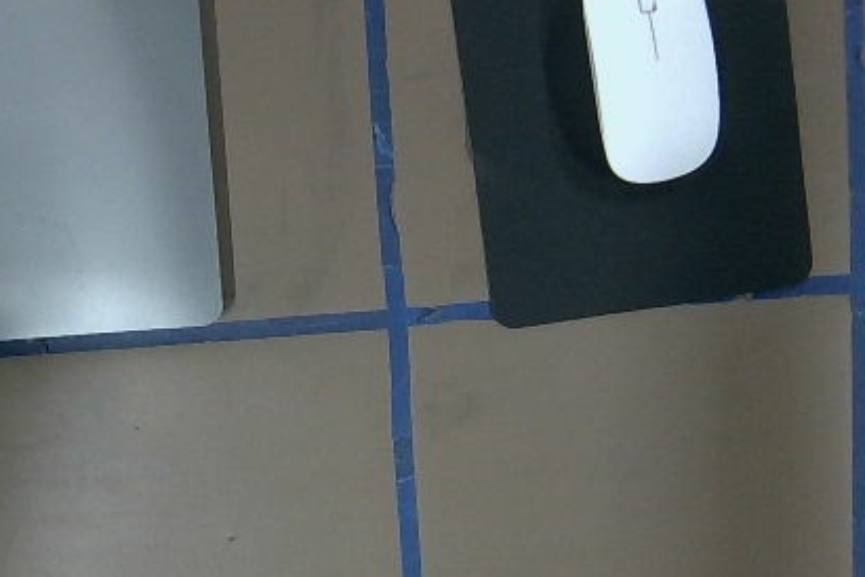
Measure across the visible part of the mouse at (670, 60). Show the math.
Actual size ≈ 5.9 cm
Opposite edges: (592, 72), (713, 54)
Apparent size = √((713 - 592)² + (72 - 54)²) = 122 px
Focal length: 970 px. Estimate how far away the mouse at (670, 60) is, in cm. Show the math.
Depth = focal length · actual size / apparent size = 970 · 5.9 / 122 = 46.9 cm
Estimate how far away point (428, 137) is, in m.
0.49
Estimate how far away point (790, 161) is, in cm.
49.4
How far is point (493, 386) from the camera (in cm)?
50.5
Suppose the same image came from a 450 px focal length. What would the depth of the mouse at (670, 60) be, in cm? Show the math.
Depth = focal length · actual size / apparent size = 450 · 5.9 / 122 = 21.8 cm
